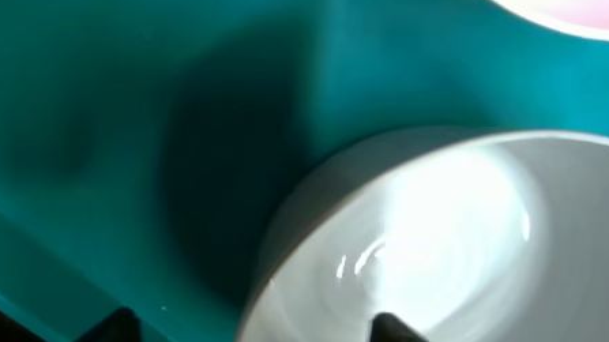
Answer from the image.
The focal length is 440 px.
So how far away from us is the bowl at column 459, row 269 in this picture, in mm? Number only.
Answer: 153
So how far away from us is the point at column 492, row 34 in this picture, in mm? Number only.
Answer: 129
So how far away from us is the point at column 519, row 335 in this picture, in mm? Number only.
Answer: 154
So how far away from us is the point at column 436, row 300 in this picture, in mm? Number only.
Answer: 156
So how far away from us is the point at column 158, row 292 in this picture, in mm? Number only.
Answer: 139
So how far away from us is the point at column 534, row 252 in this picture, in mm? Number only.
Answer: 151
